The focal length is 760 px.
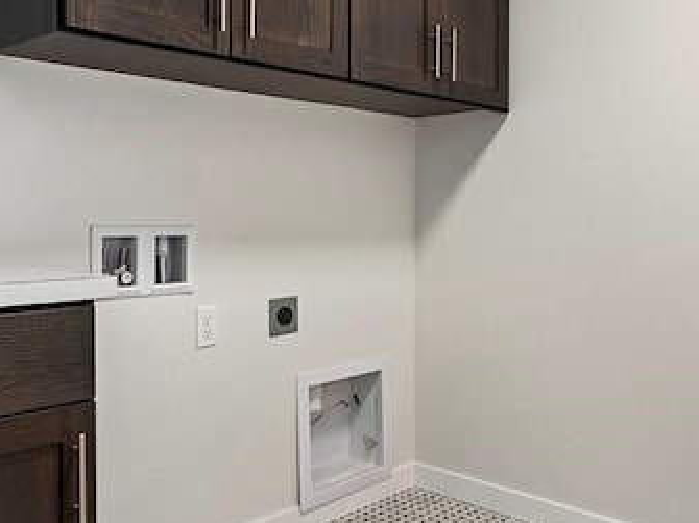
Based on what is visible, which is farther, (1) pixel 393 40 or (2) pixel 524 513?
(2) pixel 524 513

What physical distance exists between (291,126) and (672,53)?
1157 millimetres

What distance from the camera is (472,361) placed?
2680mm

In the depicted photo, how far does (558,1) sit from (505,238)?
2.61 feet

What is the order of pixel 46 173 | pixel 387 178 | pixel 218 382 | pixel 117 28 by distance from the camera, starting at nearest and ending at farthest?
pixel 117 28 → pixel 46 173 → pixel 218 382 → pixel 387 178

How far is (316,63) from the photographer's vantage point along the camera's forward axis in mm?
1901

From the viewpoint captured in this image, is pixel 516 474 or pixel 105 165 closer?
pixel 105 165

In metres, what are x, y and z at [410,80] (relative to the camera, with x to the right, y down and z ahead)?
(0.18, -0.52, 2.14)

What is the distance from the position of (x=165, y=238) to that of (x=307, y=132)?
1.96 ft

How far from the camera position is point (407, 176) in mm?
2785

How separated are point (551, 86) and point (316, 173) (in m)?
0.81

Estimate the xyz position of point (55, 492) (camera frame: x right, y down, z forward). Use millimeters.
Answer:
(-479, 376, 1306)

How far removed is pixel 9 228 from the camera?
5.87ft

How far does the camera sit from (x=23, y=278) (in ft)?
4.35

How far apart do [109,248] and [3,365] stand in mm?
788

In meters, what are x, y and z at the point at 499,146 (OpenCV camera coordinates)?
(0.52, -0.39, 2.54)

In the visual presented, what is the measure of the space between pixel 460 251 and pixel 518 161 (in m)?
0.40

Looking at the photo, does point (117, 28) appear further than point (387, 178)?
No

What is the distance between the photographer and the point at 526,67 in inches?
96.1

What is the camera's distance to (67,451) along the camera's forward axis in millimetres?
1312

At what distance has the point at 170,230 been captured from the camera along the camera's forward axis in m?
2.07

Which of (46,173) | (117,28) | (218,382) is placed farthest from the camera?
(218,382)

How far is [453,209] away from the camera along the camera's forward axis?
106 inches
